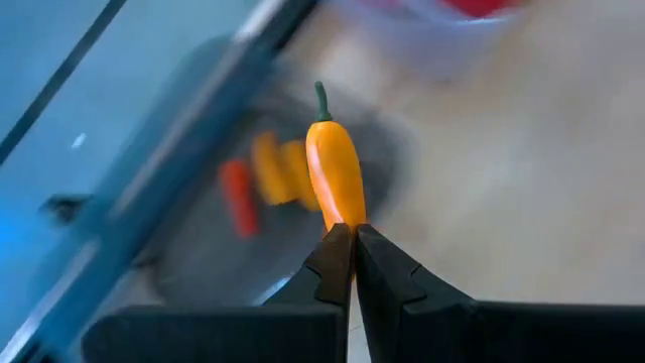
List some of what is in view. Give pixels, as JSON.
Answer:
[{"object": "green stem", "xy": [323, 104]}]

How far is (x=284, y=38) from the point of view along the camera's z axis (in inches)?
10.24

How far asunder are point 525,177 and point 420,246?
0.273 ft

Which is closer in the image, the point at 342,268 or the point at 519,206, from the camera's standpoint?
the point at 342,268

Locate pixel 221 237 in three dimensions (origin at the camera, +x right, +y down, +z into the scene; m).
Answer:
(-0.078, 0.040, 0.247)

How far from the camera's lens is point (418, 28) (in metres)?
0.24

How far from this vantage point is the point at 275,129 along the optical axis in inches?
9.94

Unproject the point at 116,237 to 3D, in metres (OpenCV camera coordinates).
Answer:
(-0.150, 0.038, 0.233)

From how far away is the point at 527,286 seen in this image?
0.676 feet

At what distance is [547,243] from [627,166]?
0.230 ft

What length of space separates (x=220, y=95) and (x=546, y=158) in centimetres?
23.4

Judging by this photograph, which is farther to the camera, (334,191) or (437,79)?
(437,79)

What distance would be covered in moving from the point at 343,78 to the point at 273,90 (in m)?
0.06

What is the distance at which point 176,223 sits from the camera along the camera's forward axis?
25.4 cm

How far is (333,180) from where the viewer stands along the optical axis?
10.3 cm

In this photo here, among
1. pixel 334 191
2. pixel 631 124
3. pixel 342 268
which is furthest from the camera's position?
pixel 631 124

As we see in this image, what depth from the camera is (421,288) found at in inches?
2.49

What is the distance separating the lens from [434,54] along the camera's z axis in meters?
0.24
